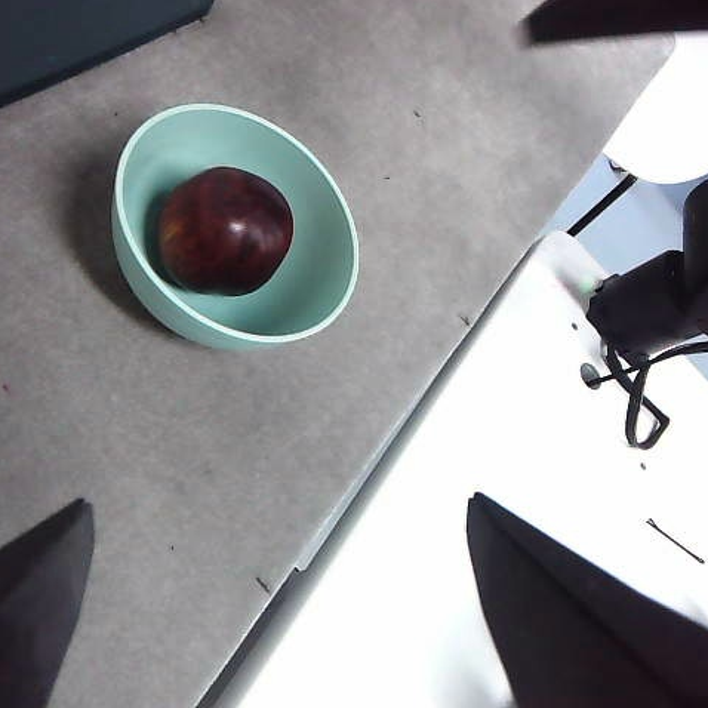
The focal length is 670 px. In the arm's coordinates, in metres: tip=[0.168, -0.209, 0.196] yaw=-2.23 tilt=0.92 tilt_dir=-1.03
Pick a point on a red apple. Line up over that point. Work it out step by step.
Red apple: at (227, 219)
Going straight down, the gripper lands at: (92, 618)
Error right in the image ≈ 0.024 m
Error up in the image ≈ 0.157 m
Image right, in the arm's axes = (cos(yaw), sin(yaw)) = (cos(-2.23), sin(-2.23)) = (-0.612, -0.790)
Image up, in the arm's axes = (-sin(yaw), cos(yaw)) = (0.790, -0.612)
Move = error right * image right + error up * image up = 0.024 * (-0.612, -0.790) + 0.157 * (0.790, -0.612) = (0.109, -0.115) m
New position = tip + move = (0.168, -0.209) + (0.109, -0.115) = (0.277, -0.324) m
Length of the move = sqrt(0.109^2 + (-0.115)^2) = 0.158 m
Lined up before moving (within 0.02 m)? 0.158 >= 0.02, so no
